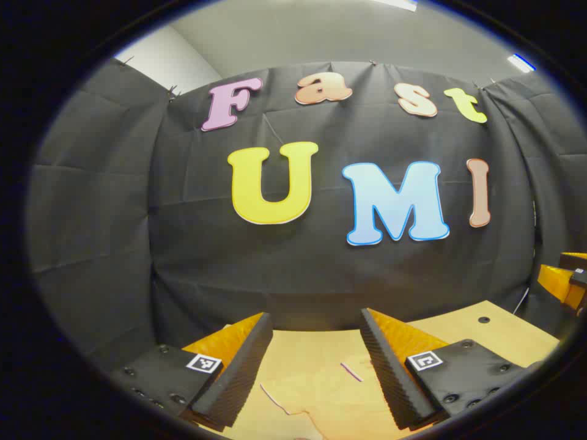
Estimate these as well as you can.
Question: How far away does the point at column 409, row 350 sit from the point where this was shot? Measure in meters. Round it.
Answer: 0.07 m

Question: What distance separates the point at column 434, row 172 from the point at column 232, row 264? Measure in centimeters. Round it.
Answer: 97 cm

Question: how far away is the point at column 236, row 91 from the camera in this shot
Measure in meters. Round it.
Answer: 1.12 m

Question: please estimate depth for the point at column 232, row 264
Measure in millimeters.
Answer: 757 mm

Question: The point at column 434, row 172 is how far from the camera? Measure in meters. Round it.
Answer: 0.66 m

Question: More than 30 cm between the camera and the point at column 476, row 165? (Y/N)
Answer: Y

